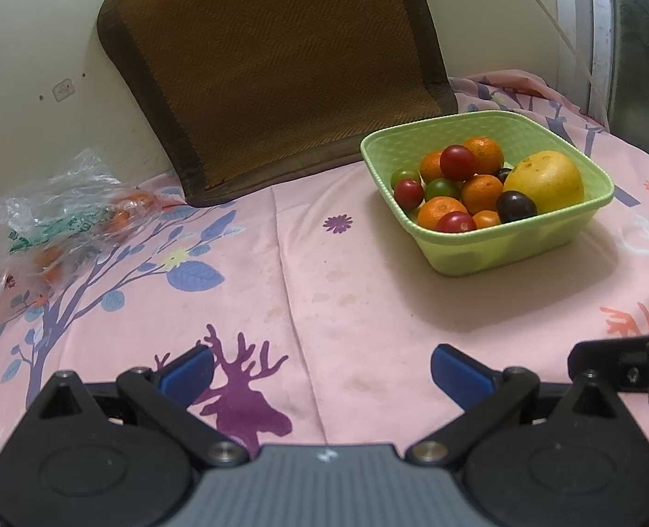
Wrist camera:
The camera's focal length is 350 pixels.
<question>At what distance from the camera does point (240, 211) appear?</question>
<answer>~36.0 centimetres</answer>
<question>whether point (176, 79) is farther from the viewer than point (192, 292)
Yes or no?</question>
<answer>Yes</answer>
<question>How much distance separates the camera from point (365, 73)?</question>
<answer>~38.9 centimetres</answer>
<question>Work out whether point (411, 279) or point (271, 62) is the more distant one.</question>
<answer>Point (271, 62)</answer>
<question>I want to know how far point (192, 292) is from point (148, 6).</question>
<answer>~33.7 centimetres</answer>
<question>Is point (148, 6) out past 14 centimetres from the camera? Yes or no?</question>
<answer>Yes</answer>
